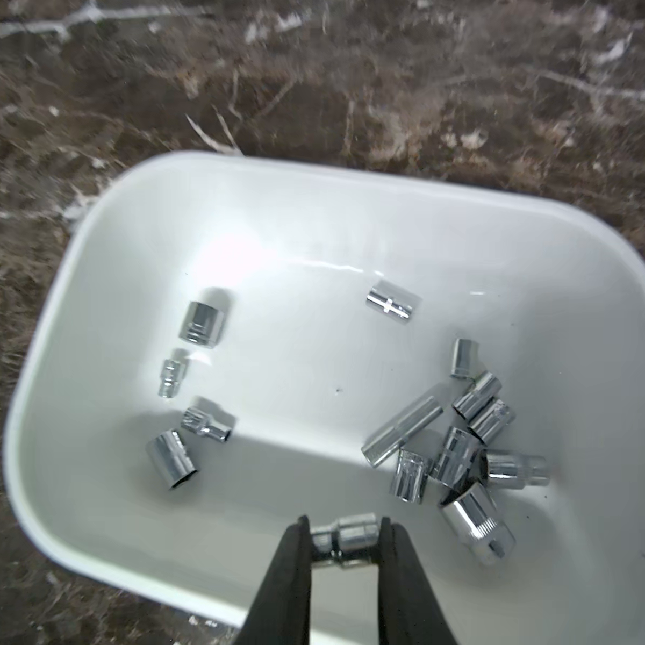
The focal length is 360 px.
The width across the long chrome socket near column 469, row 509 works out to 2 cm.
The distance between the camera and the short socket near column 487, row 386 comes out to 19 cm.
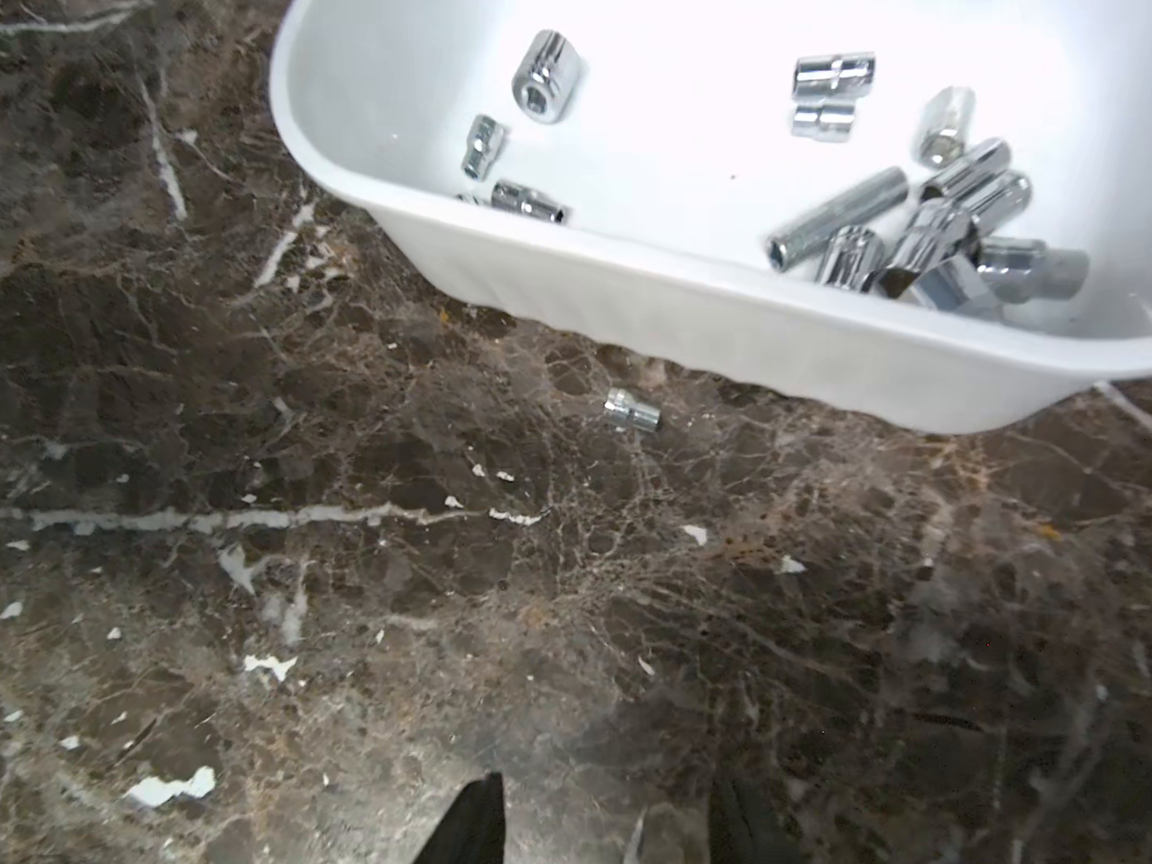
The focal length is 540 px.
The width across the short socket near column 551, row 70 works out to 2 cm.
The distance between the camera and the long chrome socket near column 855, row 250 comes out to 17 cm.
